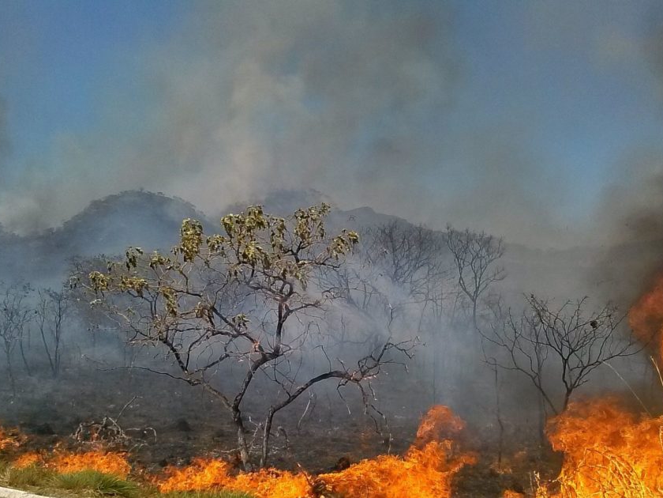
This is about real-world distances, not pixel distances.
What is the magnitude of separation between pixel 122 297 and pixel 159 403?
39.9 feet

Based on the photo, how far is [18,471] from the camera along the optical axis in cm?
912

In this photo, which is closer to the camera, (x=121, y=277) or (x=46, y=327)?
(x=121, y=277)

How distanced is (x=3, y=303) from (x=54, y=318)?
3456 mm

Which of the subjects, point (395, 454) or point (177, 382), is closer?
point (395, 454)

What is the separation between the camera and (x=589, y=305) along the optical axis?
95.1ft

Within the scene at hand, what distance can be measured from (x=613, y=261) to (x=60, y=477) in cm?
3203

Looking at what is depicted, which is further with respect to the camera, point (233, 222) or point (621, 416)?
point (621, 416)

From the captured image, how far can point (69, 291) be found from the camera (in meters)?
35.4

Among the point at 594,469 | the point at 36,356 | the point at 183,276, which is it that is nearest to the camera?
the point at 594,469

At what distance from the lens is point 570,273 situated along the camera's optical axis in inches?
1519

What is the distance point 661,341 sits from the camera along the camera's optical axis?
20.7 m

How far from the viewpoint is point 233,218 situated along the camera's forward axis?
11.7m

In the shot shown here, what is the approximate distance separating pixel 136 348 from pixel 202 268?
25.0 metres

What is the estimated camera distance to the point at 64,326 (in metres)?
38.1

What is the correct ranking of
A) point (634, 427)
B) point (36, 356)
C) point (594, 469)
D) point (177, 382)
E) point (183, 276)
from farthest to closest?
point (36, 356)
point (177, 382)
point (634, 427)
point (183, 276)
point (594, 469)

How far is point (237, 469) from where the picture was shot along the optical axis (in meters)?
15.1

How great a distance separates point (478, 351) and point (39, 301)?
3190 cm

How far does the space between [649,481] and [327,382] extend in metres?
21.2

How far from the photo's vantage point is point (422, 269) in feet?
112

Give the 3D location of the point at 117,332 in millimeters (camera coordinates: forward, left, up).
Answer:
(37096, 15772, -6159)

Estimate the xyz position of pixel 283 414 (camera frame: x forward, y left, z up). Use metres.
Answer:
(24.04, 2.30, -7.97)

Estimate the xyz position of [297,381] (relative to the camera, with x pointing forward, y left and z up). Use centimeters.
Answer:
(2860, 196, -759)
